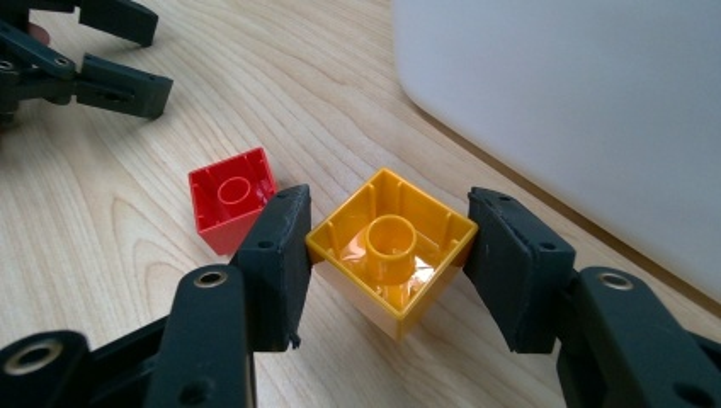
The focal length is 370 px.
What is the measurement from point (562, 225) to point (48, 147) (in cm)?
26.0

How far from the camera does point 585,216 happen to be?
13.3 centimetres

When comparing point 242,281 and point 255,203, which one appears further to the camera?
point 255,203

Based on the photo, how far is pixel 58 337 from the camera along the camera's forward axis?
2.29 inches

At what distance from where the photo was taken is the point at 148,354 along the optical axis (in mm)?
67

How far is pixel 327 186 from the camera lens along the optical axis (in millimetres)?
166

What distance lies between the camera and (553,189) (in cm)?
13.7

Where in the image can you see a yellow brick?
[391, 247]

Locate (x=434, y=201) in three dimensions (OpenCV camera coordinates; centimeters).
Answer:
(2.0, -0.1, 9.9)

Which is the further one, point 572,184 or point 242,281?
point 572,184

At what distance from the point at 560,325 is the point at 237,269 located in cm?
6.7

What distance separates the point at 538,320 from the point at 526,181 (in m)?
0.092

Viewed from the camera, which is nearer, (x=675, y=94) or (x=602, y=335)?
(x=602, y=335)

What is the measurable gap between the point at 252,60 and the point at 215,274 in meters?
0.191

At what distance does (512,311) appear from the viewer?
8.1 cm

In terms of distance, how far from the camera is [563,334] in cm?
7.4

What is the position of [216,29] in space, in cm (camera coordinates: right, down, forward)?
(-9.9, -12.0, 25.4)

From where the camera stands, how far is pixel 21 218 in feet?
0.573
